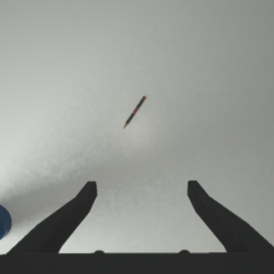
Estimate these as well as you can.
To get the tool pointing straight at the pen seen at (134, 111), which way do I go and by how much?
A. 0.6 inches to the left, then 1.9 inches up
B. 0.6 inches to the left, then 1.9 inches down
A
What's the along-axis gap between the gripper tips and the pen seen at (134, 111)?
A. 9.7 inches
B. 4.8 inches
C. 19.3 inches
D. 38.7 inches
A
